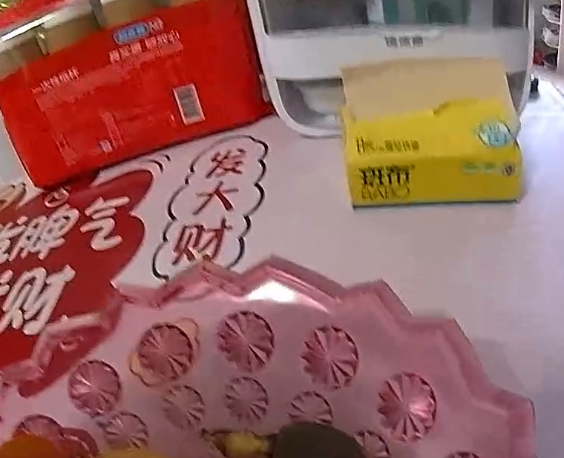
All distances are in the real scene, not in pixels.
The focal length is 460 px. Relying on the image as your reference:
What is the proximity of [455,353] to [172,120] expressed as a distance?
15.54 inches

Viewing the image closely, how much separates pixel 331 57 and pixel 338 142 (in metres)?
0.092

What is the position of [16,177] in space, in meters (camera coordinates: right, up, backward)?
(-0.367, 0.095, -0.562)

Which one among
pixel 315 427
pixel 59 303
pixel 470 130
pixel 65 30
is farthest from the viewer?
pixel 65 30

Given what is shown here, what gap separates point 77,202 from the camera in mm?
451

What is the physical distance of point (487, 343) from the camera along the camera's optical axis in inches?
9.28

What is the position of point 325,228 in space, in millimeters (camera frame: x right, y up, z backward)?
(32, 1, -335)

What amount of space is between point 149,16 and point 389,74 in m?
0.239

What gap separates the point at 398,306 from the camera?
0.183 meters

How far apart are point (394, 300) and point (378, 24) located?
269 millimetres

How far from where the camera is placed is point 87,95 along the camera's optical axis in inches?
17.09

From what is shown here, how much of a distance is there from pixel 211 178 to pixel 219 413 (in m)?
0.255

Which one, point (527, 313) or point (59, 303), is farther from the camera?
point (59, 303)

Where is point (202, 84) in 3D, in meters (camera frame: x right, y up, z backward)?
(-0.080, 0.154, -0.455)

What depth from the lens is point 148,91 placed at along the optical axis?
0.446m

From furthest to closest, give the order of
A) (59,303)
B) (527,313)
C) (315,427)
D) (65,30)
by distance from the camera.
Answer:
1. (65,30)
2. (59,303)
3. (527,313)
4. (315,427)

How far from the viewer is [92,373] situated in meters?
0.208

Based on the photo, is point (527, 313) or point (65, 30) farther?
point (65, 30)

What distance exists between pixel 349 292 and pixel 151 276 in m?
0.185

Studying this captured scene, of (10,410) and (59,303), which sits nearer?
(10,410)

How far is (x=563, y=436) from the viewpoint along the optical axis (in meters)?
0.183

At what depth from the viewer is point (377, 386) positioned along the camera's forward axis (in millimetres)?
183

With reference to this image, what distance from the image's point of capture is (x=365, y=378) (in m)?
0.187
